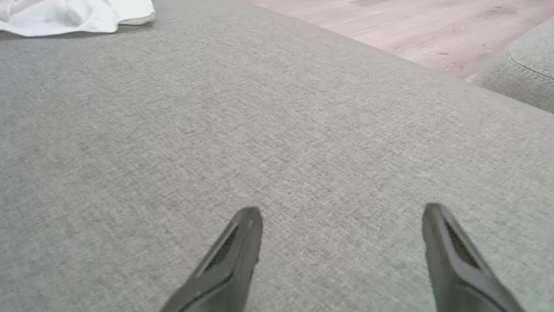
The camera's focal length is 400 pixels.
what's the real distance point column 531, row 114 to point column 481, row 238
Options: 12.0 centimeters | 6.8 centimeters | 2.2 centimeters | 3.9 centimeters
12.0 centimeters
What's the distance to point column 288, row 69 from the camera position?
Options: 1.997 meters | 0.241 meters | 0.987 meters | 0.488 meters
0.241 meters
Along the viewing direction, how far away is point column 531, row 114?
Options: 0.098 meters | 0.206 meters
0.206 meters
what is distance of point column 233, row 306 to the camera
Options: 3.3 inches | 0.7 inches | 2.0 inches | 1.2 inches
3.3 inches
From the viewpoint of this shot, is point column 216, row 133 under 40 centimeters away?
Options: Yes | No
Yes
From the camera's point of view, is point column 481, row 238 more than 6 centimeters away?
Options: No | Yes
Yes
